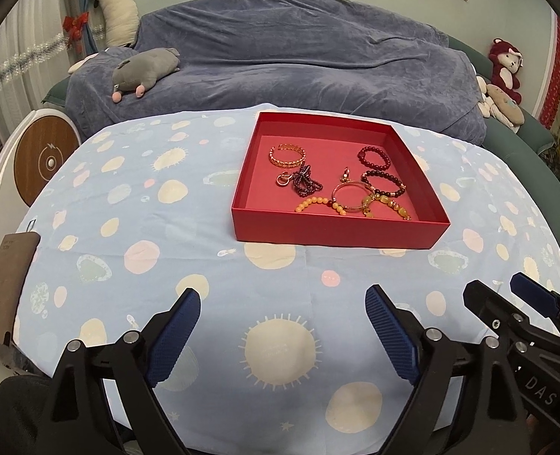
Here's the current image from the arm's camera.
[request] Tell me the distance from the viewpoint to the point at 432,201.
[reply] 9.7 in
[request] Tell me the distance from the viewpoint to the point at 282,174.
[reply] 12.6 in
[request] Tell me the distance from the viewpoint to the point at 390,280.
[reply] 8.8 in
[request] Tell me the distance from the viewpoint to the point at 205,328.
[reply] 7.4 in
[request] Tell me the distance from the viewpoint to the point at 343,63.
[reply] 38.9 in
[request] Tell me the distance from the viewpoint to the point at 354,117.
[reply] 18.7 in
